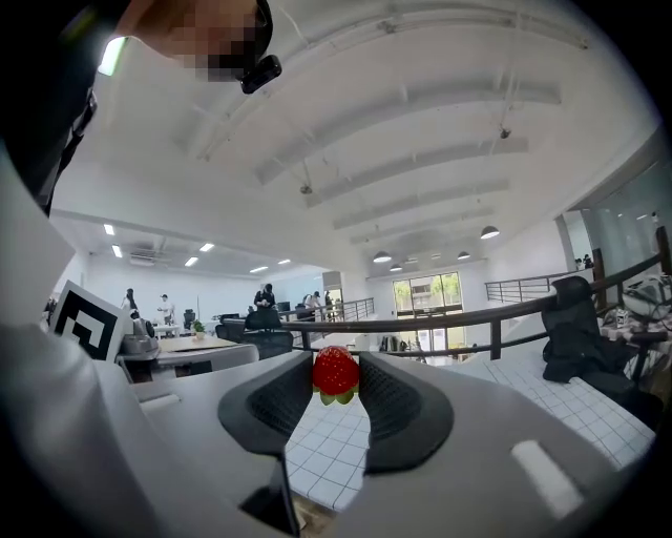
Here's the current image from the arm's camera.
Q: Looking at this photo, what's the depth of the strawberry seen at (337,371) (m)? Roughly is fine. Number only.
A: 0.1
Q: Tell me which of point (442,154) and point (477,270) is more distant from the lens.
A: point (477,270)
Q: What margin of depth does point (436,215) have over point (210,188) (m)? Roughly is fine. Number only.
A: 2.7
